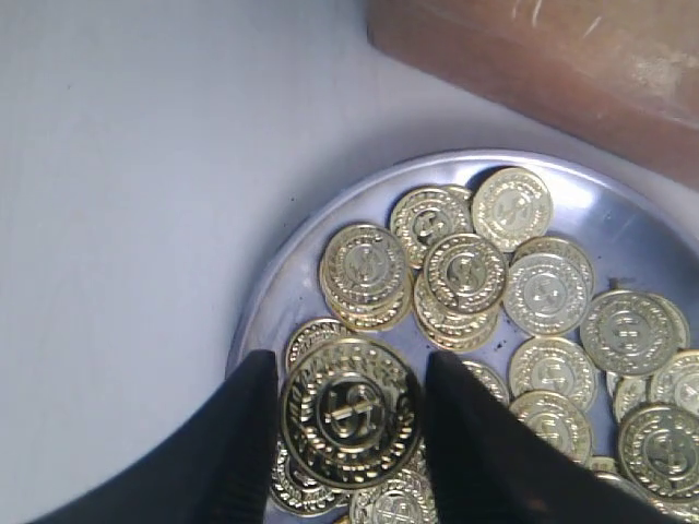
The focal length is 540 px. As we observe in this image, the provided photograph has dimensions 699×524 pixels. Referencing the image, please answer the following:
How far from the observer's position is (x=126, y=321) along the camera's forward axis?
227 mm

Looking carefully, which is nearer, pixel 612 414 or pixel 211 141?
pixel 612 414

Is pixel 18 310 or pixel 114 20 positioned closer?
pixel 18 310

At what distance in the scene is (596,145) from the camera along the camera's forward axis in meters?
0.23

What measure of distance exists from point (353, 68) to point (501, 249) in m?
0.11

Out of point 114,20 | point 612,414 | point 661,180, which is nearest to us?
point 612,414

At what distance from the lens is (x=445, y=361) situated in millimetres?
108

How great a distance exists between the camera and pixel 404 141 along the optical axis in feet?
0.79

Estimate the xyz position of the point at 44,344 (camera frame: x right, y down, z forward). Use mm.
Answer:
(-126, 43, 225)

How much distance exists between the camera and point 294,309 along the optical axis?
0.22 meters

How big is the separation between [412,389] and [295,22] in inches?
7.56

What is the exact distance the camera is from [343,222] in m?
0.23

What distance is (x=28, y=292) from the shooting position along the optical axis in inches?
9.05

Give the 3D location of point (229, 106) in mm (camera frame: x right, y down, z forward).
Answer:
(-54, -61, 246)

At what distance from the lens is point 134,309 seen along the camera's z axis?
0.747ft

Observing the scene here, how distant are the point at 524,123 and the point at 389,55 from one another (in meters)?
0.07

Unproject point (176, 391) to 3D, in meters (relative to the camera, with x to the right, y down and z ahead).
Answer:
(-0.070, 0.061, 0.220)

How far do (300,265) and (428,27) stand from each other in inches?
4.23

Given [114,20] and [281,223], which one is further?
[114,20]

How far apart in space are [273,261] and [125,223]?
0.233ft

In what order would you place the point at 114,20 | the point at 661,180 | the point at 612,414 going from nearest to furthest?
the point at 612,414 < the point at 661,180 < the point at 114,20

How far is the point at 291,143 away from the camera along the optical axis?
0.792 ft

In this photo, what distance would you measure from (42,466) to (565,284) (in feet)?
0.72
